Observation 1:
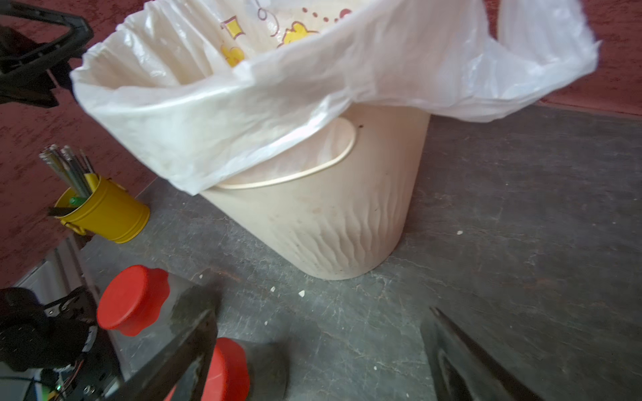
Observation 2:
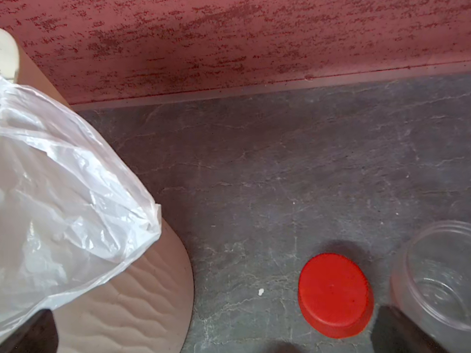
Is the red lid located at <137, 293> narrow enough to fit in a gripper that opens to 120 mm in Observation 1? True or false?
True
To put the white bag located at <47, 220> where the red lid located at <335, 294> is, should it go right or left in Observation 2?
Right
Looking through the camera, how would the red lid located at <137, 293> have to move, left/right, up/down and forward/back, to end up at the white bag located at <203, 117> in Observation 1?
Right by 152 mm / up by 130 mm / back by 156 mm
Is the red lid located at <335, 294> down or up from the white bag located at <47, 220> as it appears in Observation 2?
Down
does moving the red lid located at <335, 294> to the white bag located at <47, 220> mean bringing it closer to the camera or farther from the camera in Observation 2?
Closer
